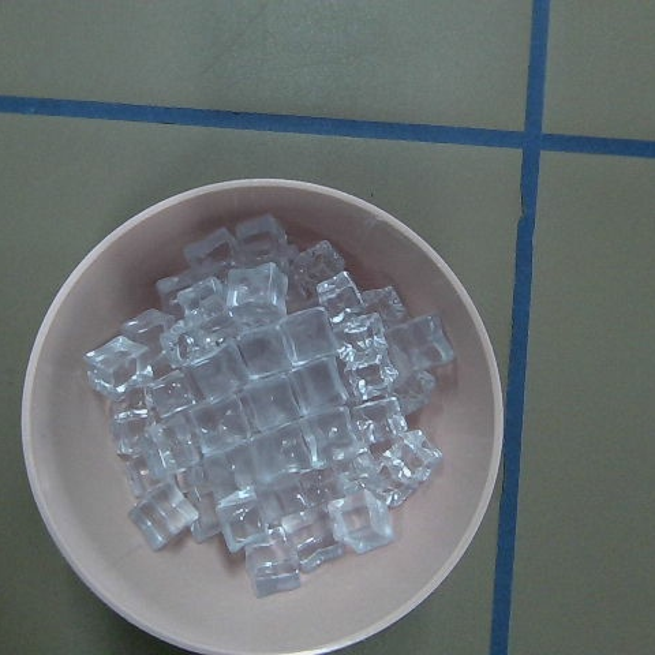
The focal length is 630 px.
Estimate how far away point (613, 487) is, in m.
0.358
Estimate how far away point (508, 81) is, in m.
0.365
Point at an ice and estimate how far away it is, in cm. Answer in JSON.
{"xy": [164, 512], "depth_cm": 31.4}
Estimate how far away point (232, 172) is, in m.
0.365
